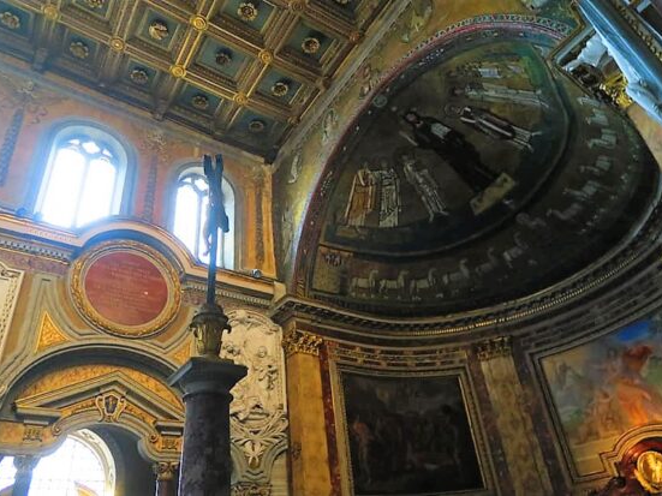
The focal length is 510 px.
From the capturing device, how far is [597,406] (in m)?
10.6

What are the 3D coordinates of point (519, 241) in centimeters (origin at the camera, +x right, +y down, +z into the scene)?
(449, -14, 1215)

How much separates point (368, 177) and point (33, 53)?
7.74 m

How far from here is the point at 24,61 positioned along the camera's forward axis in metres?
10.9

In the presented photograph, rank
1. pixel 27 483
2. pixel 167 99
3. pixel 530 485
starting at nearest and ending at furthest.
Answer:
pixel 27 483 < pixel 530 485 < pixel 167 99

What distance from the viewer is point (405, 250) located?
41.0ft

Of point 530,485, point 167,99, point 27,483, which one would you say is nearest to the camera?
point 27,483

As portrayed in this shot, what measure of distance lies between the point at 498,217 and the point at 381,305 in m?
3.47

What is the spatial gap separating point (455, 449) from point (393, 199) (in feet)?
18.8

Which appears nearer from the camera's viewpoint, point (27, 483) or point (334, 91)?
point (27, 483)

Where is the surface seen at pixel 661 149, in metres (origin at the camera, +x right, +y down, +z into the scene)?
(2.91, -0.87, 4.51)

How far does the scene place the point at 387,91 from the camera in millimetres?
10397

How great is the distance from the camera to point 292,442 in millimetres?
9254

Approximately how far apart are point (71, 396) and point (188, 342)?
6.98 feet

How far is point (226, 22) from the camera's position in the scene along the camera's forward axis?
1087 centimetres

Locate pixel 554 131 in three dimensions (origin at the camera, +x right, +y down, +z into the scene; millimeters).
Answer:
(4548, -2372, 10394)

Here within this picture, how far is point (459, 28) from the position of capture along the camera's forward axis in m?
8.78

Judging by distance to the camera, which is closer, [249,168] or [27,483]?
[27,483]

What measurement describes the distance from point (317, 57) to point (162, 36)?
3.45 meters

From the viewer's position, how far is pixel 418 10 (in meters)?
9.95

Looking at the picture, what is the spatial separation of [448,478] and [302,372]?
12.7ft

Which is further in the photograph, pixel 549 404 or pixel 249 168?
pixel 249 168

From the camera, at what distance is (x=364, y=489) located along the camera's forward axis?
9.61 metres
